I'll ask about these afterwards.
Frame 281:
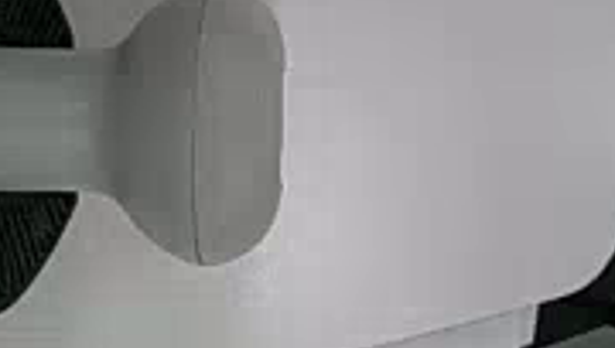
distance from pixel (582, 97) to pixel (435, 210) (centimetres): 10.3
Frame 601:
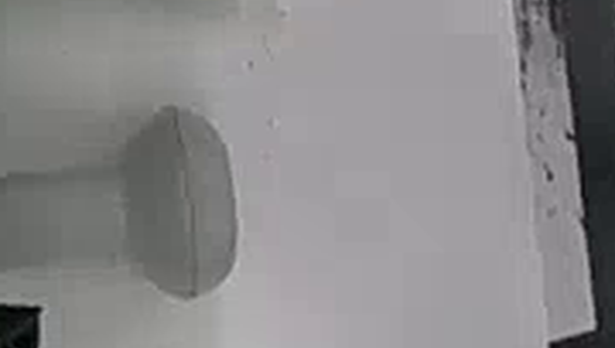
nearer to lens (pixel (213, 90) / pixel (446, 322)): pixel (213, 90)
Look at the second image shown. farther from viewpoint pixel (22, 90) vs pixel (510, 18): pixel (510, 18)
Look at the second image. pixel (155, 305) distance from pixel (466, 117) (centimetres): 23.2
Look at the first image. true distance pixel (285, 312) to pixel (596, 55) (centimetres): 19.6
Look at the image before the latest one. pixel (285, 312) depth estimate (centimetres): 28.4
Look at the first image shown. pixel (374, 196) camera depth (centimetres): 29.4
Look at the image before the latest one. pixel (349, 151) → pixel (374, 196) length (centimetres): 2.4
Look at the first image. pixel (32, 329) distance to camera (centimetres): 22.9
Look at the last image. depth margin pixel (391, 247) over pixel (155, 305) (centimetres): 9.3
